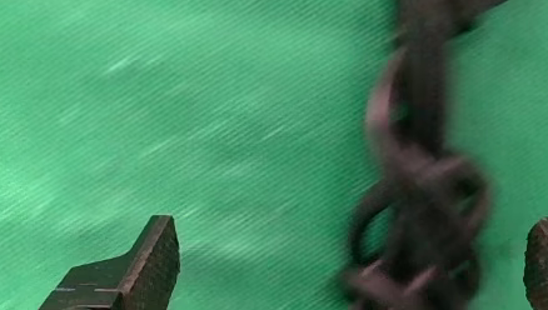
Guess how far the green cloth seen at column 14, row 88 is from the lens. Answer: 0.182 m
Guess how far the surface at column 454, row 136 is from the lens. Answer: 0.178 m
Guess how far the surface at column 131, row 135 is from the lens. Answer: 0.181 m
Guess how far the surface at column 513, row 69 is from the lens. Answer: 0.176 m
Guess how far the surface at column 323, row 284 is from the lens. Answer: 0.181 m
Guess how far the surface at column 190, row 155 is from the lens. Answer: 0.181 m
